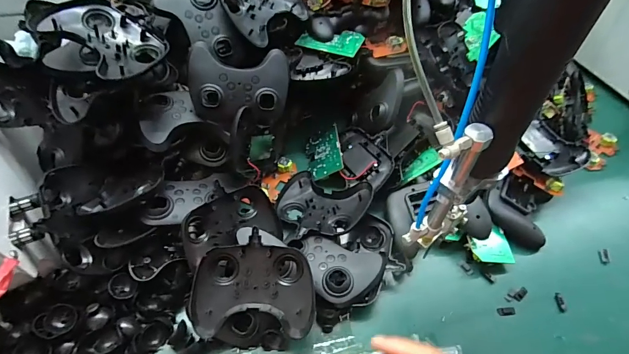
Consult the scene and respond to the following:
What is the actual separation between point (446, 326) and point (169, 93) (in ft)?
1.404

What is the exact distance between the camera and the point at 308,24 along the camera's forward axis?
54.4 centimetres

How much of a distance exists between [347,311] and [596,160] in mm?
453

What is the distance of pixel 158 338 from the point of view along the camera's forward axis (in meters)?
0.372

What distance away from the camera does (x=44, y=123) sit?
0.394 m

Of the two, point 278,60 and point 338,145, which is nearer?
point 278,60

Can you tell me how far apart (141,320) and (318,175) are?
275 mm

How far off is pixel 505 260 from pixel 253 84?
14.78 inches

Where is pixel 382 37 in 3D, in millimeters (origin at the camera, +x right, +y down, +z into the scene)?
(108, -220, 565)

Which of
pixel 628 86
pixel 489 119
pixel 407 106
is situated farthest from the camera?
pixel 628 86

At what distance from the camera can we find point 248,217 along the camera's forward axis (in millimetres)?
441

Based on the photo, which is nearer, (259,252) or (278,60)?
(259,252)

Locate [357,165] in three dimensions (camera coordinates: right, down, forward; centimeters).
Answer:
(6.0, -1.6, 50.1)

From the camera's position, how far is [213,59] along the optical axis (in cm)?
42.7

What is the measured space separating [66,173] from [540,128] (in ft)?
1.991

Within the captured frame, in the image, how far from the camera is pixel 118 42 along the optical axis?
15.72 inches

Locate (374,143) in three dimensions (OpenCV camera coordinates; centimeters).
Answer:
(8.4, -4.7, 50.8)

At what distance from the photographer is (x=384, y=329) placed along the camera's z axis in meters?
0.395

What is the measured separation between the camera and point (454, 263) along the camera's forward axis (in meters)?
0.446

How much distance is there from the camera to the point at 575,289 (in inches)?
16.86

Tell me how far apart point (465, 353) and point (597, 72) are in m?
0.621

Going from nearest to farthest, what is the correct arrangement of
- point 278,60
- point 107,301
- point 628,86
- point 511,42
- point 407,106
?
point 511,42 → point 107,301 → point 278,60 → point 407,106 → point 628,86

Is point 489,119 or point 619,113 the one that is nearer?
point 489,119
